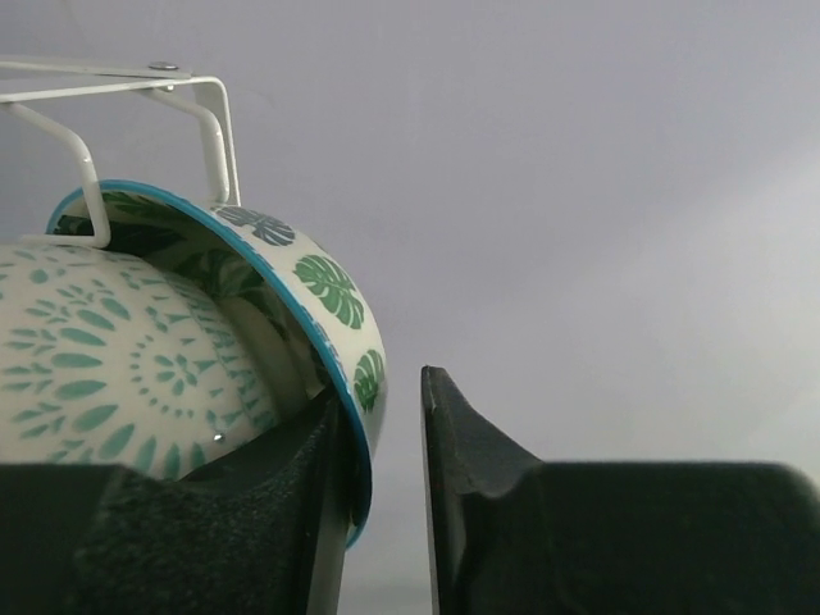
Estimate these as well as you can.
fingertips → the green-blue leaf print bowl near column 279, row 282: 5 cm
